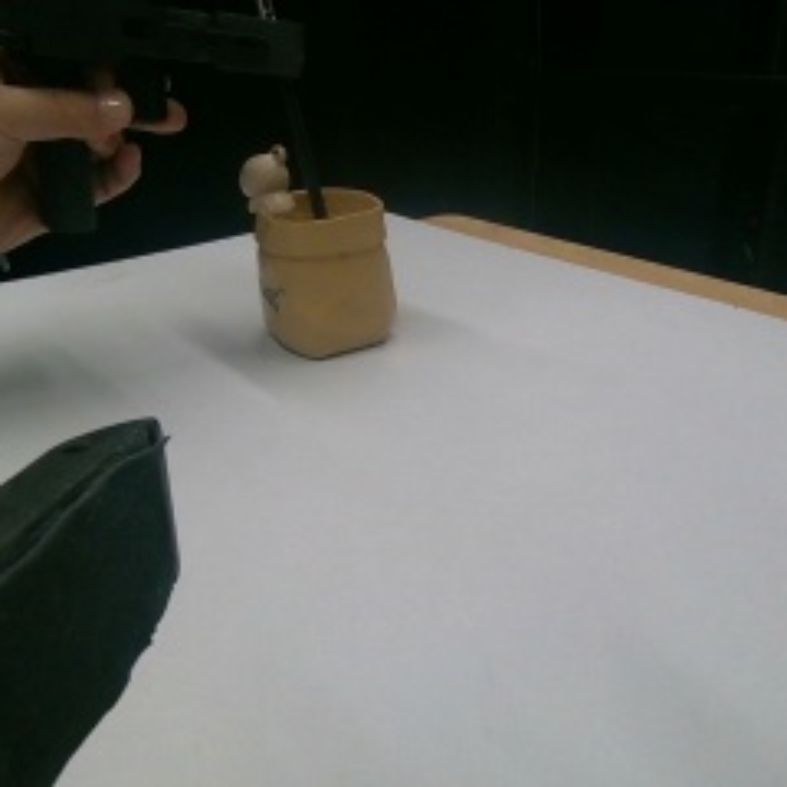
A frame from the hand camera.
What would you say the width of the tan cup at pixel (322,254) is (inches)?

2.8 inches

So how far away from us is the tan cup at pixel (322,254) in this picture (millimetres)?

364 millimetres

